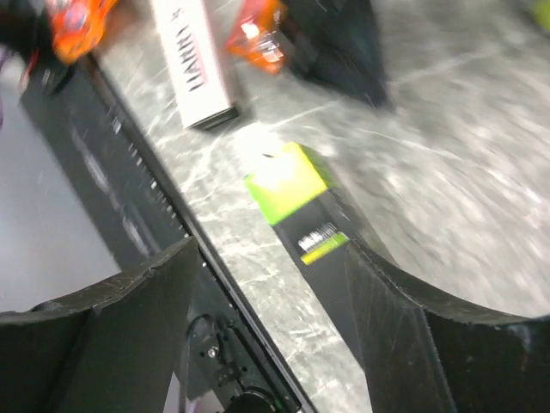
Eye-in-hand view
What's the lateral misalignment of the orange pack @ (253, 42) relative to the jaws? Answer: 2.8 cm left
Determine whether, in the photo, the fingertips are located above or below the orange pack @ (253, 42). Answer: below
